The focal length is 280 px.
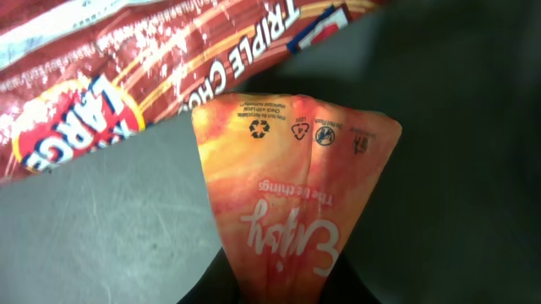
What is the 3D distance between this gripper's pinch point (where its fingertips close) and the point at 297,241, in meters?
0.035

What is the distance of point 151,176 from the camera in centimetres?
9.8

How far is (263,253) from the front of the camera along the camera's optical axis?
0.209ft

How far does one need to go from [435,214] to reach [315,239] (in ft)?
0.218

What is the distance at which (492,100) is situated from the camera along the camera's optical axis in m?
0.100

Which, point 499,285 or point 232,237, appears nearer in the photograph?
point 232,237

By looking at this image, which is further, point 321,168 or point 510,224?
point 510,224

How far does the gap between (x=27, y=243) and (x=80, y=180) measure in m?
0.031

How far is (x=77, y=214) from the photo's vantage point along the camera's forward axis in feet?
0.328

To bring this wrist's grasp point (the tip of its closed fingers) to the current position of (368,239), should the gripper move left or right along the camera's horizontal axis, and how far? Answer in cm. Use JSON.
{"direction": "right", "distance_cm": 3.8}

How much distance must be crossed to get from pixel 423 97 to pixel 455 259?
64 mm

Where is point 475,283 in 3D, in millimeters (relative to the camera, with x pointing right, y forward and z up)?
(79, 106, -51)

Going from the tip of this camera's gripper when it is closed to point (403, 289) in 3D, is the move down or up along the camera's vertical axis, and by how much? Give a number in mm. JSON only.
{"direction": "down", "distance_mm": 20}

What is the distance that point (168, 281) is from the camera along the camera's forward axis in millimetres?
102

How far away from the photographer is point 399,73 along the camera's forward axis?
0.101 meters

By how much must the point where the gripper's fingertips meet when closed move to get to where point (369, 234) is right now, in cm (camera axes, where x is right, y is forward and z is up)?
(3.9, 1.1, 0.2)

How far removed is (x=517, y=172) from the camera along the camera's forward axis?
0.102 m

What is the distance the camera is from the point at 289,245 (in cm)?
6.3

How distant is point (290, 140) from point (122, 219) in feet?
0.244

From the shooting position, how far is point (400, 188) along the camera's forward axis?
104mm

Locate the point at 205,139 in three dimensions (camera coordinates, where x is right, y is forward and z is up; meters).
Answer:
(-0.017, 0.068, 0.003)

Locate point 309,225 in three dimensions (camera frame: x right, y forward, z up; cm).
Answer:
(0.8, 6.3, -1.7)

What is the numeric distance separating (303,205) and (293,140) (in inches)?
0.60

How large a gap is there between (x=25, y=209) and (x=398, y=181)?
0.454ft
